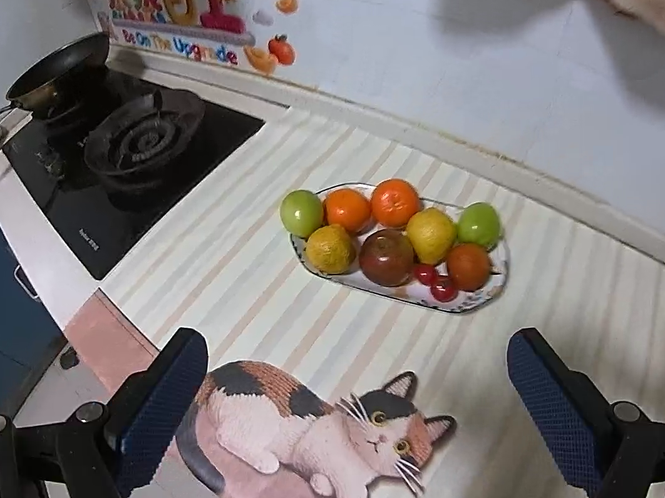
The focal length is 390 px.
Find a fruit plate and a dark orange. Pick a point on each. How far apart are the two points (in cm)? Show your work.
Fruit plate: pixel (416, 293), depth ~ 44.2 cm
Dark orange: pixel (396, 203), depth ~ 47.1 cm
Gap across the image ~ 10.9 cm
Depth gap = 47.1 - 44.2 = 2.9 cm
Distance = sqrt(gap across the image**2 + depth gap**2) = sqrt(10.9**2 + 2.9**2) = 11.3 cm
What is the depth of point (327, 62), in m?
0.592
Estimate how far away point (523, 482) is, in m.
0.306
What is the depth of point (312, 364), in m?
0.404
